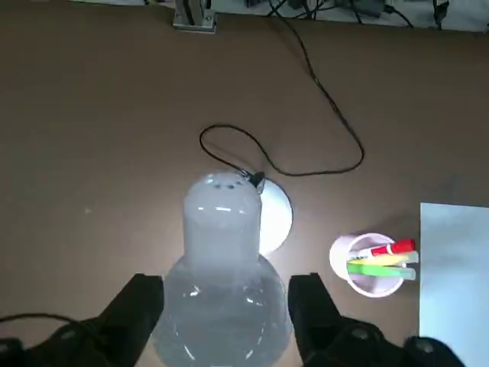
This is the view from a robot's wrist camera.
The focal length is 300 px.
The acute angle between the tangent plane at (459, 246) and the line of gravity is 90°.
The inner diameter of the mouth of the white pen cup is 0.082 m.
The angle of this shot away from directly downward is 8°.
